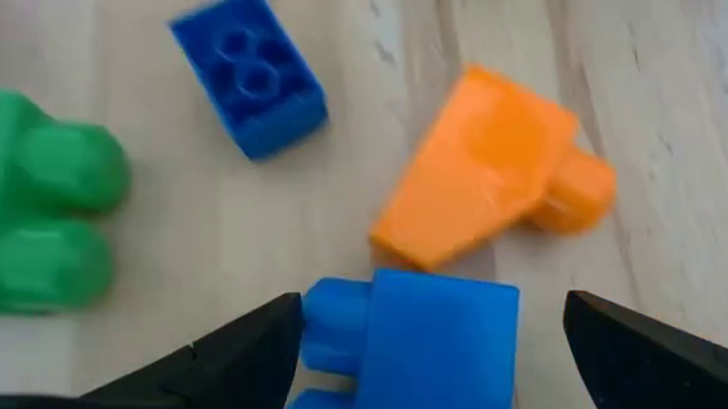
### I need to point straight at the orange brick @ (487, 169). How much left/right, how much up/down?
A. right 1.6 cm, down 3.1 cm
B. right 1.6 cm, up 3.1 cm
B

### I need to center on the green brick @ (40, 213). Shift left or right?
A. right
B. left
B

### What's the offset between my fingertips and the smaller blue brick @ (247, 75), per axis of my own frame?
A. right 5.8 cm, up 5.6 cm, forward 4.8 cm
B. left 5.8 cm, up 5.6 cm, forward 4.8 cm
C. left 5.8 cm, down 5.6 cm, forward 4.8 cm
D. right 5.8 cm, down 5.6 cm, forward 4.8 cm
B

